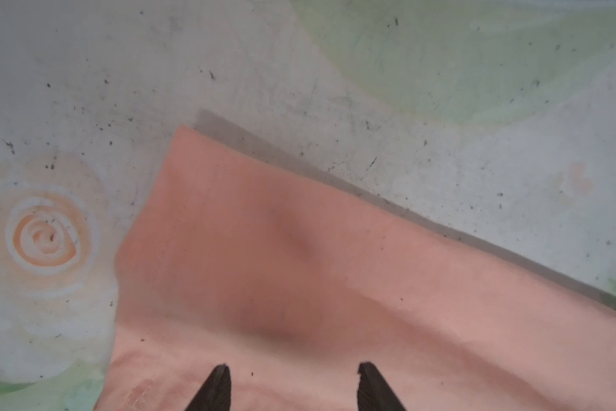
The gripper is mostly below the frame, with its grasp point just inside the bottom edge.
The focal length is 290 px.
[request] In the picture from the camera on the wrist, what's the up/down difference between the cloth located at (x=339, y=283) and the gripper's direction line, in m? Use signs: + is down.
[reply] -0.002
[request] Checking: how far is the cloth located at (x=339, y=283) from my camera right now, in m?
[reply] 0.135
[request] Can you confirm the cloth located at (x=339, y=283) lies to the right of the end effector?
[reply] yes
